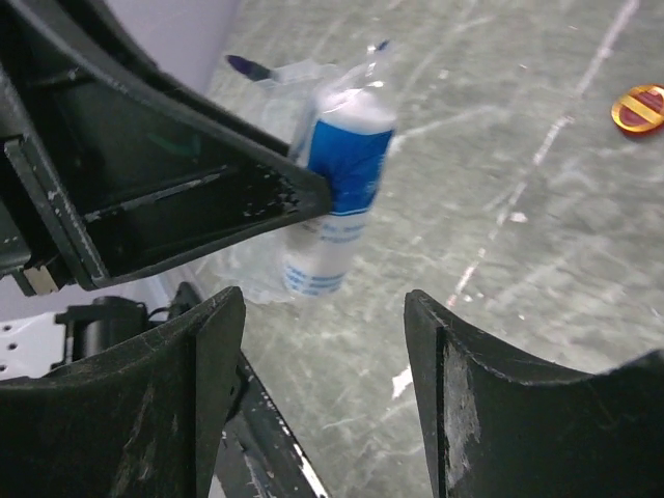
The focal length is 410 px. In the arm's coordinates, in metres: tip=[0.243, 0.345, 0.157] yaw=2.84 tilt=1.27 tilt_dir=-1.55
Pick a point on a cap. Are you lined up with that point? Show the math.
Cap: pixel (637, 113)
Spot straight below the gripper: (504, 315)
Error right in the image ≈ 0.083 m
Error up in the image ≈ 0.097 m
Image right, in the arm's axes = (cos(yaw), sin(yaw)) = (cos(2.84), sin(2.84)) = (-0.955, 0.297)
Image up, in the arm's axes = (-sin(yaw), cos(yaw)) = (-0.297, -0.955)
Move = error right * image right + error up * image up = 0.083 * (-0.955, 0.297) + 0.097 * (-0.297, -0.955) = (-0.108, -0.068) m
Goal = tip + move = (0.243, 0.345) + (-0.108, -0.068) = (0.135, 0.277) m
Distance to move = sqrt((-0.108)^2 + (-0.068)^2) = 0.128 m
Lined up (within 0.02 m)? 0.128 >= 0.02, so no
